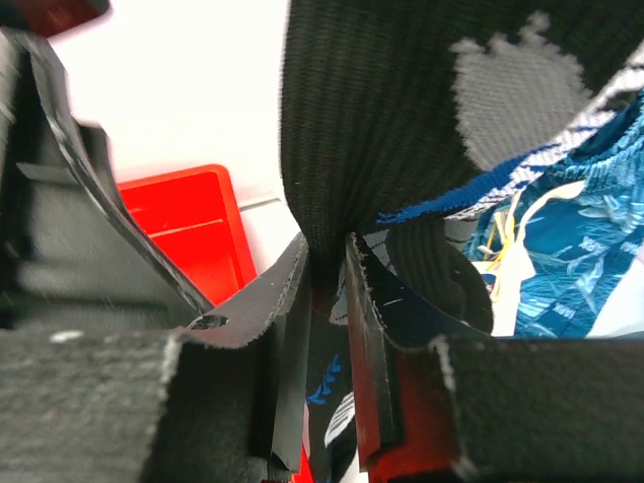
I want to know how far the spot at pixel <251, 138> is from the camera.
509 mm

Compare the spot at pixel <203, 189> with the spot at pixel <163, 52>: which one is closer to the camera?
The spot at pixel <163, 52>

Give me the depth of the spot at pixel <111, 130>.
442 mm

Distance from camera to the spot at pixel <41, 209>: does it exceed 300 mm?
No

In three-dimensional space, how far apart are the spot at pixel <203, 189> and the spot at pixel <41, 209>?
380 mm

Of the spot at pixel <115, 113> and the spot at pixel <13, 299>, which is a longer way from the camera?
The spot at pixel <115, 113>

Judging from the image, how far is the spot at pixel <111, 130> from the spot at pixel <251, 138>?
159 mm

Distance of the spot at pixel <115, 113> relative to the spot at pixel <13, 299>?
370 mm

